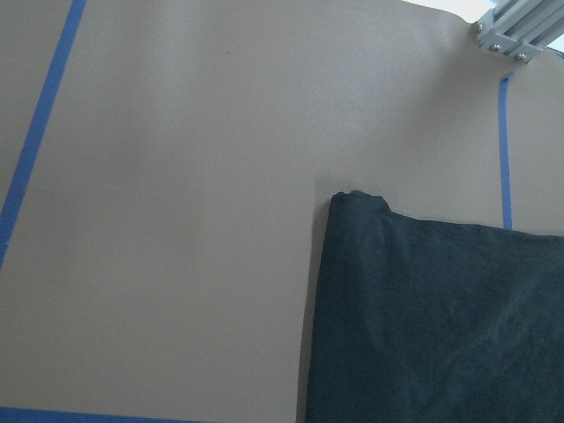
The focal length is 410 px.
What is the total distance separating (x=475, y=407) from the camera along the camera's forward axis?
1.023 ft

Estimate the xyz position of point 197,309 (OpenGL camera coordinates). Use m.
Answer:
(-0.058, -0.066, -0.282)

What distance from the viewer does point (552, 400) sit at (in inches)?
13.20

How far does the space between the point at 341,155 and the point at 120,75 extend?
0.185 metres

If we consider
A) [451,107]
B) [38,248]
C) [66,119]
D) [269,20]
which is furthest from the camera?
[451,107]

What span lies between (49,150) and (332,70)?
0.237m

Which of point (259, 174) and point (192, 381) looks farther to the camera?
point (259, 174)

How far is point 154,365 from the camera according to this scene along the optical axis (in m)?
0.265

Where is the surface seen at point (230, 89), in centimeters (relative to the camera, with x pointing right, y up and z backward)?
(-4.2, 10.1, -33.2)

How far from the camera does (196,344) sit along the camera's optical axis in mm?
276

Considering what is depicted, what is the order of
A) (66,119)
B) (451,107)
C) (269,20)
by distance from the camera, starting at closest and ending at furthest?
(66,119), (269,20), (451,107)

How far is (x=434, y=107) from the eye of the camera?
0.387 m

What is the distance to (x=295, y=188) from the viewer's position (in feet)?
1.072

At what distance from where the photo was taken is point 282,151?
0.331 meters

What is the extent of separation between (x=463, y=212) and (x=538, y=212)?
0.280 ft

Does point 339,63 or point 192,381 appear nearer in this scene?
point 192,381

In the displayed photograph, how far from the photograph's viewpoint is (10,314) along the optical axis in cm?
25.0

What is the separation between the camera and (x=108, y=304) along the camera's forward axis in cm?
26.7

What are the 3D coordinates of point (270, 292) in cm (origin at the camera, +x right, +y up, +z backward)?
(-0.9, -5.7, -29.9)

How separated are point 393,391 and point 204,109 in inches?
9.93

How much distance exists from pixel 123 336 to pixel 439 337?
0.232 m

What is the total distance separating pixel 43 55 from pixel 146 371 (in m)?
0.235

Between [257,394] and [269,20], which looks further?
[269,20]
